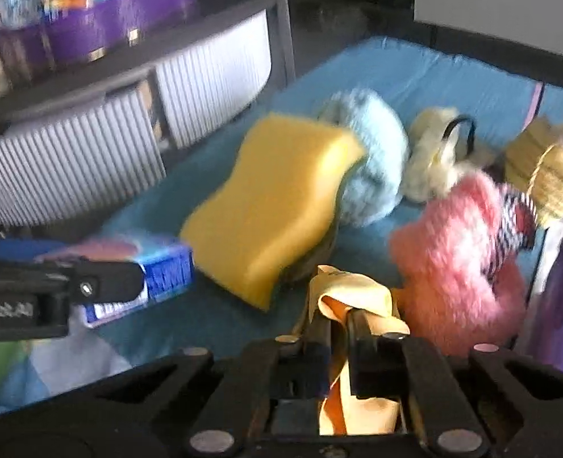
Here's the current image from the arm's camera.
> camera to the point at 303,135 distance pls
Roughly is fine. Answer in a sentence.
The point at 303,135 appears at a camera distance of 0.22 m.
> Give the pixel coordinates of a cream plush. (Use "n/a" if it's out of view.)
432,154
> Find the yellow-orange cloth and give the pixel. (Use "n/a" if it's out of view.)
350,300
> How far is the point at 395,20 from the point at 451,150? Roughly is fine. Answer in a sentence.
The direct distance between the point at 395,20 and the point at 451,150 works out to 1.43 m.
